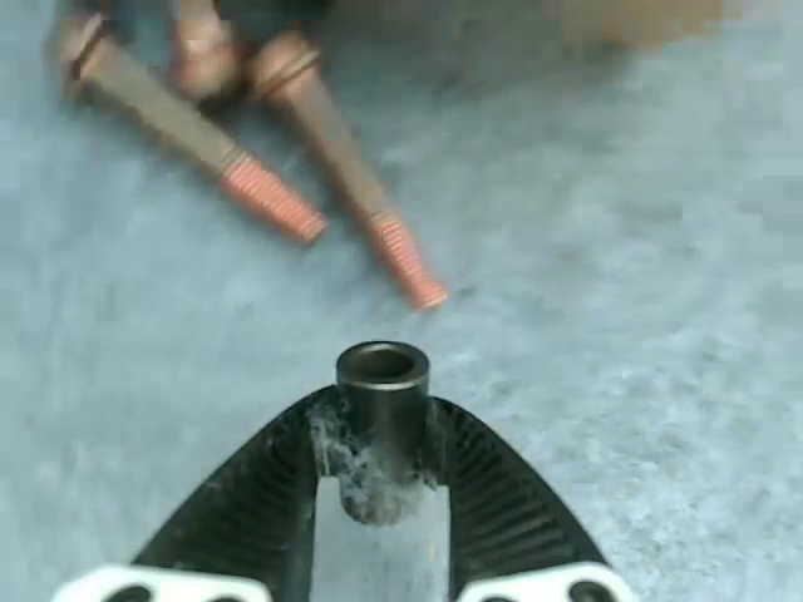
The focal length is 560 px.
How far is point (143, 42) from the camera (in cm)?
13.8
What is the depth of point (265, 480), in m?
0.10
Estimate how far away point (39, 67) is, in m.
0.14
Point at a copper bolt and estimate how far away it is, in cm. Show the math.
Position in the image: (285, 75)
Endpoints: (267, 45), (417, 248)
Span in the image = √((417 − 267)² + (248 − 45)²) = 252 px
Real span ≈ 6.0 cm
Distance = focal length × real span ÷ span in the image = 560 × 6.0 ÷ 252 = 13.3 cm
